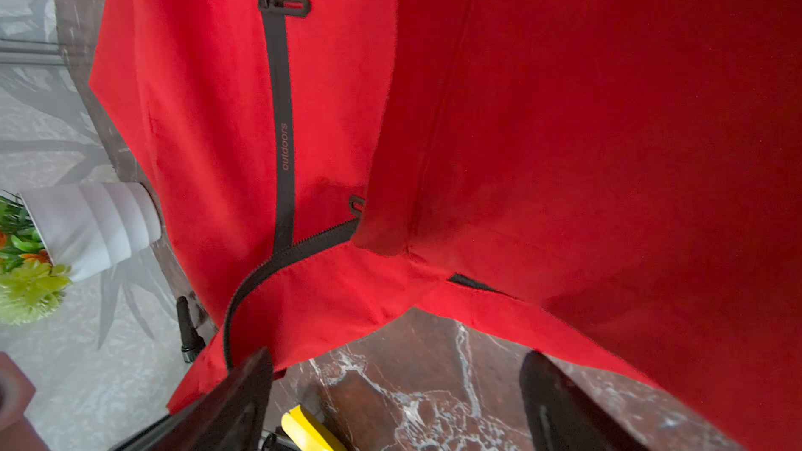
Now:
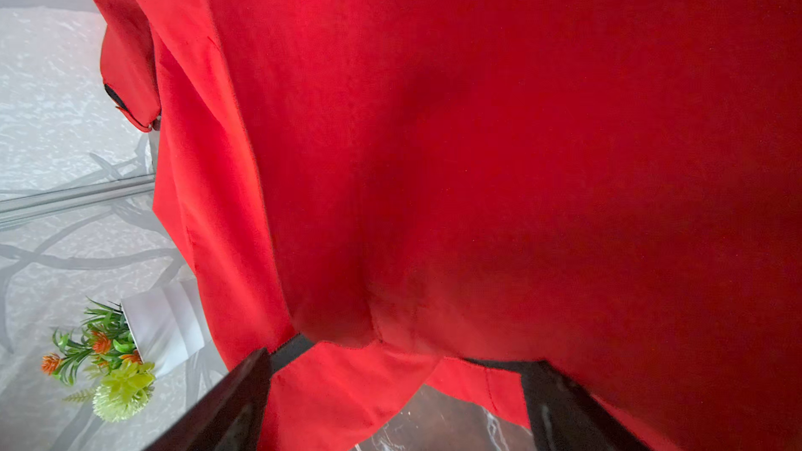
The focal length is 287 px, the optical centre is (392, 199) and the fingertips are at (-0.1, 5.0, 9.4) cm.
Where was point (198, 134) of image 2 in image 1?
[178, 1]
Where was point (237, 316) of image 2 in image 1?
[204, 223]
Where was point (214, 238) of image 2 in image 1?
[187, 132]
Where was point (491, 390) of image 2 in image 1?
[473, 307]
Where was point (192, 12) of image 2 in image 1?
out of view
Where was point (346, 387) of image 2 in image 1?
[357, 288]
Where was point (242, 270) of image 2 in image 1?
[217, 174]
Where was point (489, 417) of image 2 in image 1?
[461, 329]
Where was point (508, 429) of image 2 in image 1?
[478, 338]
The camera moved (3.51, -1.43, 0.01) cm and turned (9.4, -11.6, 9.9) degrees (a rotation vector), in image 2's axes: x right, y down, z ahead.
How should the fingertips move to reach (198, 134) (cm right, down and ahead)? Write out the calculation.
Match in image 1: (178, 1)
Lens distortion: small
With the camera's turn undone = (178, 1) rotated by (-9.4, 11.6, -9.9) degrees = (249, 108)
Parallax in x = 249 - 198 = 51 px
Pixels from centre = 249 - 392 = -143 px
Depth = (focal length · move right - pixels from centre · move ahead) / parallax = (287 · 3.51 - (-143) · 0.01) / 51 = (1007.37 - (-1.43)) / 51 = 1008.8 / 51 = 19.8 cm
Right of the camera ≈ -13.4 cm
Down from the camera ≈ -4.3 cm
From the fingertips = (right, down, depth) - fingertips = (-13.4, -4.3, 19.8) - (-0.1, 5.0, 9.4) = (-13.3, -9.3, 10.4) cm
Between the fingers? no
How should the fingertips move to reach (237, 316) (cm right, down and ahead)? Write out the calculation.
Match in image 1: (204, 223)
Lens distortion: small
With the camera's turn undone = (204, 223) rotated by (-9.4, 11.6, -9.9) degrees = (283, 292)
Parallax in x = 283 - 237 = 46 px
Pixels from centre = 283 - 392 = -109 px
Depth = (focal length · move right - pixels from centre · move ahead) / parallax = (287 · 3.51 - (-109) · 0.01) / 46 = (1007.37 - (-1.09)) / 46 = 1008.46 / 46 = 21.9 cm
Right of the camera ≈ -11.8 cm
Down from the camera ≈ 8.4 cm
From the fingertips = (right, down, depth) - fingertips = (-11.8, 8.4, 21.9) - (-0.1, 5.0, 9.4) = (-11.7, 3.4, 12.5) cm
Between the fingers? no
